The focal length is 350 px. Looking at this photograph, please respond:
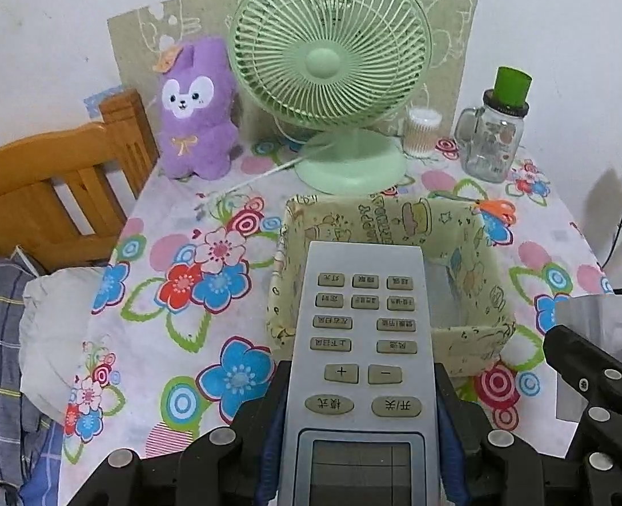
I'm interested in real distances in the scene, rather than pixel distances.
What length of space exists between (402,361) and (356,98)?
321 mm

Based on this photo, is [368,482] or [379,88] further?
[379,88]

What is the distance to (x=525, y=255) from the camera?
40.5 cm

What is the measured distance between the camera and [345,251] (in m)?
0.128

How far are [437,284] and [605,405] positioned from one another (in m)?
0.308

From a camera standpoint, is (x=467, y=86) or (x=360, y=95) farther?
(x=467, y=86)

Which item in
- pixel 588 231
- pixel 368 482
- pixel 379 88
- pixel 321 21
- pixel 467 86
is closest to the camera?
pixel 368 482

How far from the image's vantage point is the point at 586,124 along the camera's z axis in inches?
21.50

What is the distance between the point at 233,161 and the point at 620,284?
147.3 centimetres

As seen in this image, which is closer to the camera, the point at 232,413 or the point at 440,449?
the point at 440,449

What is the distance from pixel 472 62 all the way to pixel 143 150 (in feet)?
1.961

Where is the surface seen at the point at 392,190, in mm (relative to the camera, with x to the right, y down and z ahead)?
(119, -94, 503)

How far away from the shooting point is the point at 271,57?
1.058 ft

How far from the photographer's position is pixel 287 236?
0.318 metres

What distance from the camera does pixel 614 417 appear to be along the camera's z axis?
6.0 centimetres

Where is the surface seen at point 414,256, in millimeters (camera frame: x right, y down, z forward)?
(38, 1, 125)

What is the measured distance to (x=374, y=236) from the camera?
14.63 inches

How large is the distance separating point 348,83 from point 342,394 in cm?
32.2

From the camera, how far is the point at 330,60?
0.310m

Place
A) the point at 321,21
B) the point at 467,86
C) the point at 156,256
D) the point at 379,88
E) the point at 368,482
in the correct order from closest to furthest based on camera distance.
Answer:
the point at 368,482
the point at 321,21
the point at 379,88
the point at 156,256
the point at 467,86

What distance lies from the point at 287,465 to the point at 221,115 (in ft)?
1.680

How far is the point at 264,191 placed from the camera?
51.5cm

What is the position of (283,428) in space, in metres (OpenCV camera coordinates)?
(-0.009, 0.048, 0.088)
